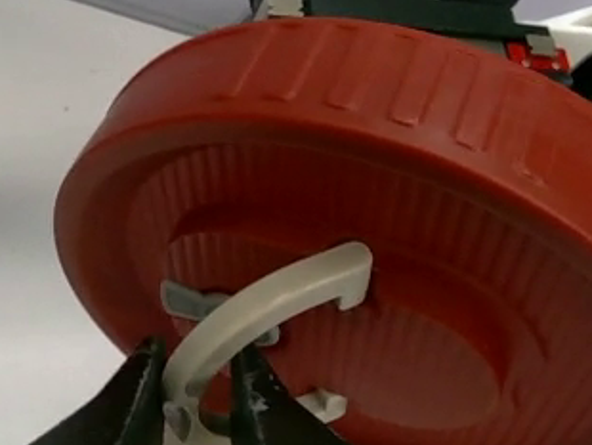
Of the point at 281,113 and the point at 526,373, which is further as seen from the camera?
the point at 526,373

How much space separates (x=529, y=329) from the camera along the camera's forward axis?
0.124 meters

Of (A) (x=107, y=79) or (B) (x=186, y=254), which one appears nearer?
(B) (x=186, y=254)

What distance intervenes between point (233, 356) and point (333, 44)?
0.175 ft

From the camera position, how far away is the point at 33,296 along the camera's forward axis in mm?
506

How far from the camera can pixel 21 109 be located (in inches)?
22.76

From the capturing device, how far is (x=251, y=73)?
11.0cm

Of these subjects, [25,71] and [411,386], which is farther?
[25,71]

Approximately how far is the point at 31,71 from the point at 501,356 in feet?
1.841

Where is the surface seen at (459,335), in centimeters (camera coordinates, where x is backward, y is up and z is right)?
(-12.4, -1.8, 2.6)

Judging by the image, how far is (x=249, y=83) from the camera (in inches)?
4.26

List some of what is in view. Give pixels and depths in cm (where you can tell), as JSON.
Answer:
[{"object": "lid", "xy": [442, 218]}, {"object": "white loop handle", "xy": [260, 323], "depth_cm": 12.2}]

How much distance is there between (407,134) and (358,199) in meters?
0.021

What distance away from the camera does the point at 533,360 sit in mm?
129

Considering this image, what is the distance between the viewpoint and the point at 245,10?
36.32 inches

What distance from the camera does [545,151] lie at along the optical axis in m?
0.103

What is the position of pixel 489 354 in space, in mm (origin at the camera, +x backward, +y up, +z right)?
(-127, -22, 32)
